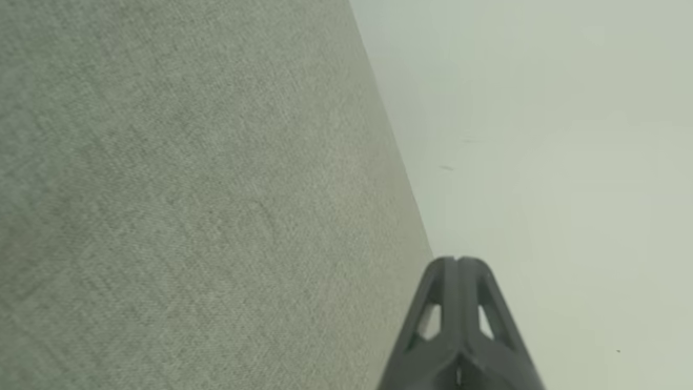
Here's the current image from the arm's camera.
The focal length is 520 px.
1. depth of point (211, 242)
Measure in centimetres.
Approximately 20.9 centimeters
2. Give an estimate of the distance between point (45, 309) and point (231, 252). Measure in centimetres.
Approximately 7.8 centimeters
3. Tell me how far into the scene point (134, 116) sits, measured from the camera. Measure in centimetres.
Approximately 18.7 centimeters
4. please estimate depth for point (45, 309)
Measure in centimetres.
Approximately 14.9 centimeters
